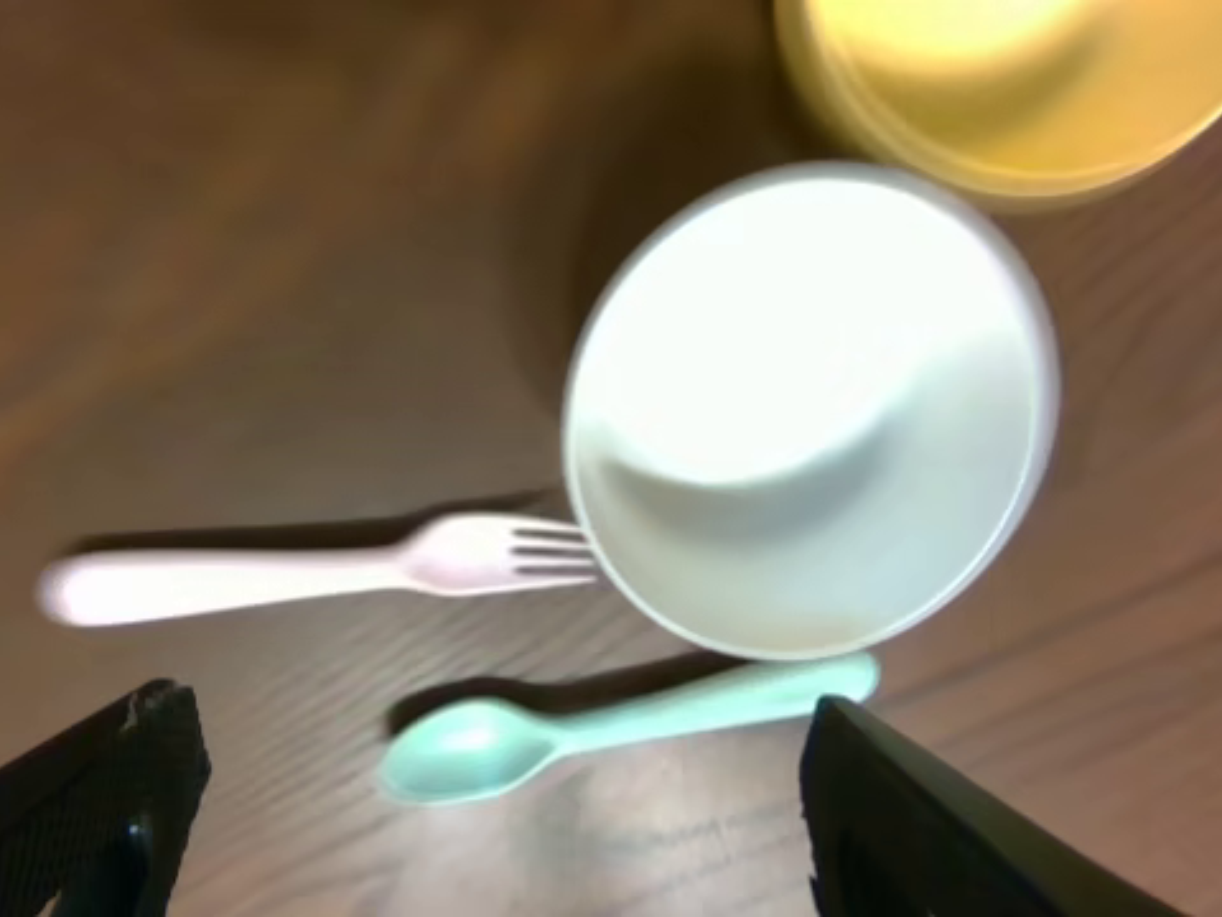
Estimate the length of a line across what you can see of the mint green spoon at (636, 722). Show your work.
True span ≈ 16.1 cm
Edge pixels: (379, 765), (877, 682)
Span in pixels = √((877 − 379)² + (765 − 682)²) = 505 px
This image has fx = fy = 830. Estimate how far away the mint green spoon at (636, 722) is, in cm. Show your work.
Depth = focal length × true span ÷ span in pixels = 830 × 16.1 ÷ 505 = 26.5 cm
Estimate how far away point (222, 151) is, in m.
0.224
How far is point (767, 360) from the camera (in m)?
0.242
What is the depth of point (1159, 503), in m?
0.258
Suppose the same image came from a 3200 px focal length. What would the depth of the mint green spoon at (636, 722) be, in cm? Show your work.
Depth = focal length × true span ÷ span in pixels = 3200 × 16.1 ÷ 505 = 102.0 cm
